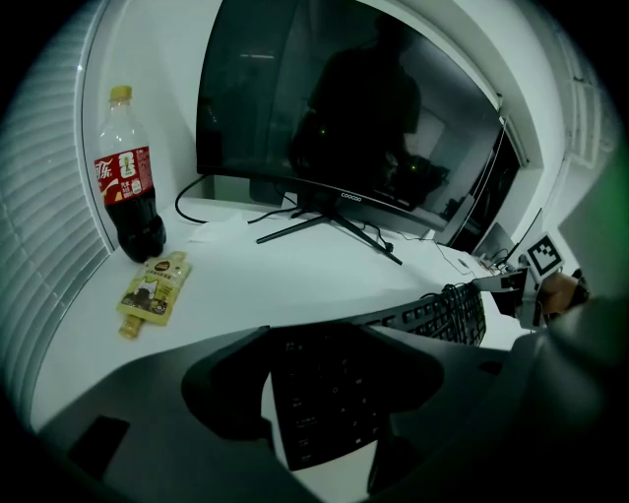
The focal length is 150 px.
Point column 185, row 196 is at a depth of 35.4 centimetres.
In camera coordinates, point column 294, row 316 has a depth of 18.1 centimetres.
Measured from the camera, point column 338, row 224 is 41.3 centimetres away.
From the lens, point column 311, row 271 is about 25.1 centimetres away.
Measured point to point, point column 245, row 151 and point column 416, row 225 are 56.6 centimetres apart.
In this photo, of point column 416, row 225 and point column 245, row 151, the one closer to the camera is point column 245, row 151.
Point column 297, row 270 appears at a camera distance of 24.5 centimetres.
